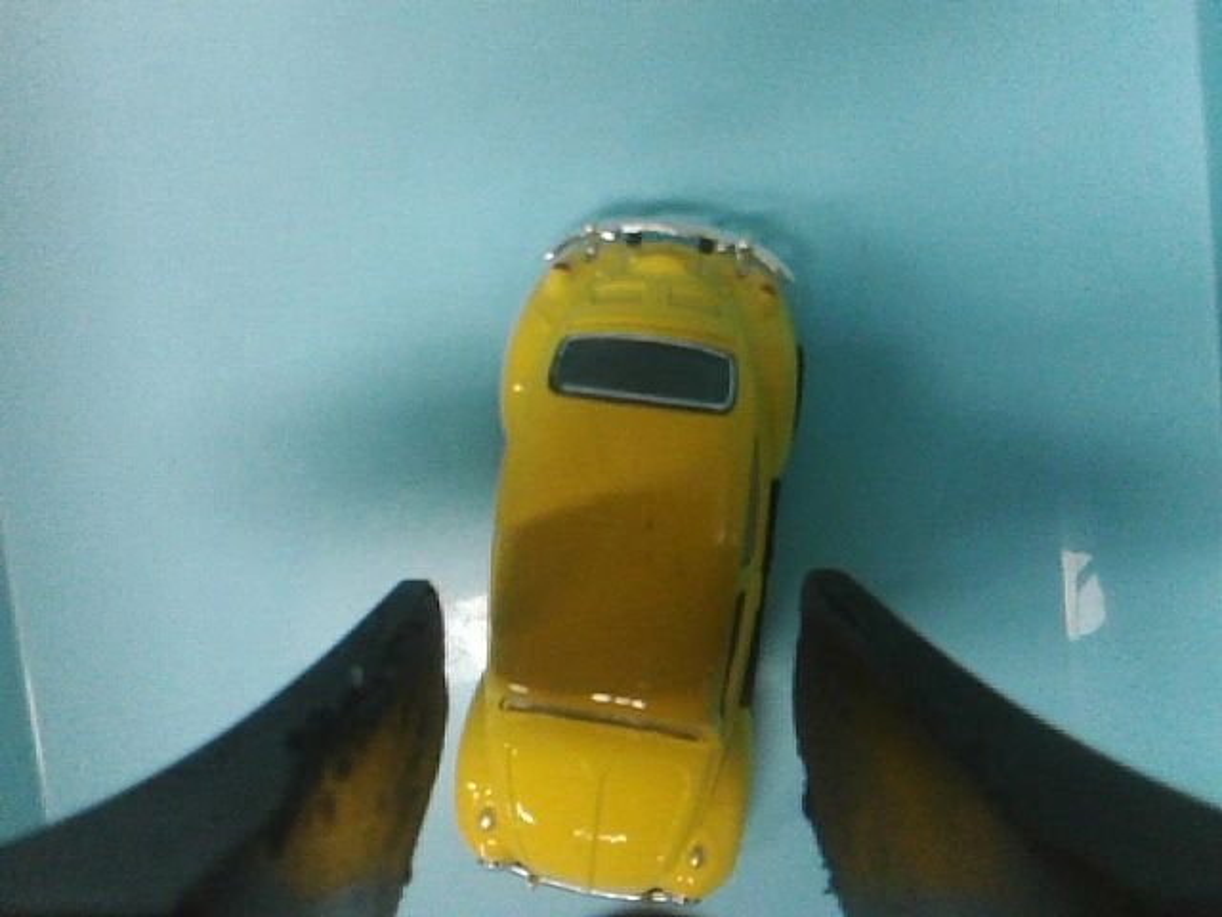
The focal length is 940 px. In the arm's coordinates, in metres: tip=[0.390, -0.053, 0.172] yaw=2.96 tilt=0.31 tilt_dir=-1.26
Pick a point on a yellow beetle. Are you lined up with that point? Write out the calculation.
Yellow beetle: pixel (642, 648)
Going straight down, the gripper lands at: (620, 655)
Offset right in the picture ~ 0.003 m
Offset up in the picture ~ 0.001 m
Picture right, in the arm's axes = (cos(yaw), sin(yaw)) = (cos(2.96), sin(2.96)) = (-0.984, 0.181)
Picture up, in the arm's axes = (-sin(yaw), cos(yaw)) = (-0.181, -0.984)
Move = offset right * picture right + offset up * picture up = 0.003 * (-0.984, 0.181) + 0.001 * (-0.181, -0.984) = (-0.003, 0.000) m
Target = tip + move = (0.390, -0.053) + (-0.003, 0.000) = (0.387, -0.053) m
Length of the move = sqrt((-0.003)**2 + 0.000**2) = 0.003 m
Lined up (within 0.02 m)? 0.003 < 0.02, so yes
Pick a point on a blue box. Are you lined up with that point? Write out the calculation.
Blue box: pixel (230, 289)
Going straight down, the gripper lands at: (620, 655)
Offset right in the picture ~ -0.078 m
Offset up in the picture ~ 0.049 m
Picture right, in the arm's axes = (cos(yaw), sin(yaw)) = (cos(2.96), sin(2.96)) = (-0.984, 0.181)
Picture up, in the arm's axes = (-sin(yaw), cos(yaw)) = (-0.181, -0.984)
Move = offset right * picture right + offset up * picture up = -0.078 * (-0.984, 0.181) + 0.049 * (-0.181, -0.984) = (0.068, -0.062) m
Target = tip + move = (0.390, -0.053) + (0.068, -0.062) = (0.458, -0.115) m
Length of the move = sqrt(0.068**2 + (-0.062)**2) = 0.092 m
Lined up (within 0.02 m)? 0.092 >= 0.02, so no
